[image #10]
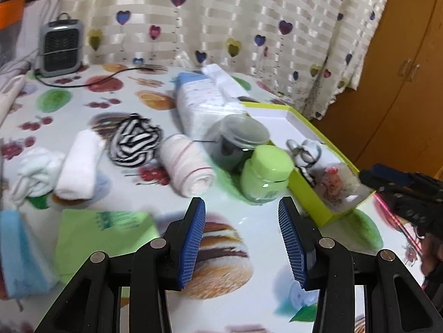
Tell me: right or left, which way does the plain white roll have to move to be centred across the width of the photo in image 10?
Right
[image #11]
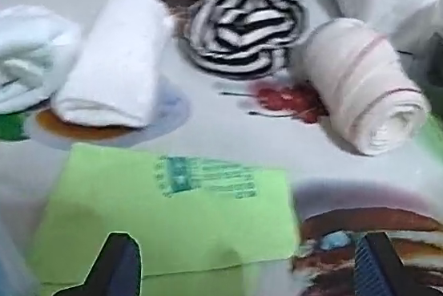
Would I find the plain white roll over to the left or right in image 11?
Right
